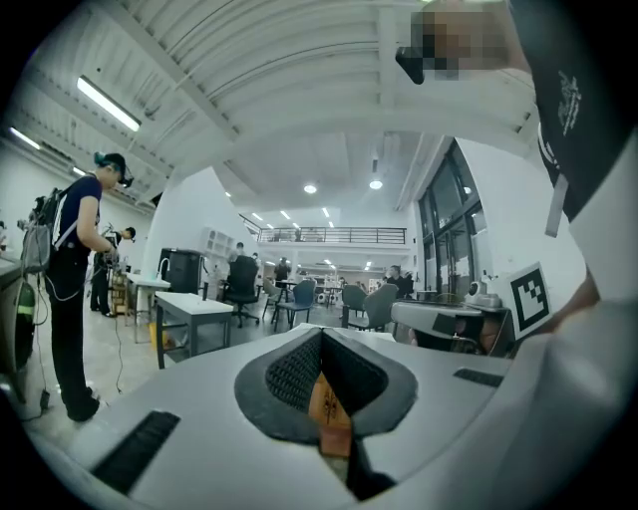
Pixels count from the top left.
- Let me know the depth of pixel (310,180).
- It's about 5.86 m away.
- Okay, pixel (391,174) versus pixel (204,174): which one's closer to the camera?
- Pixel (204,174) is closer.
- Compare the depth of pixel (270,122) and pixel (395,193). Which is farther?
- That's pixel (395,193).
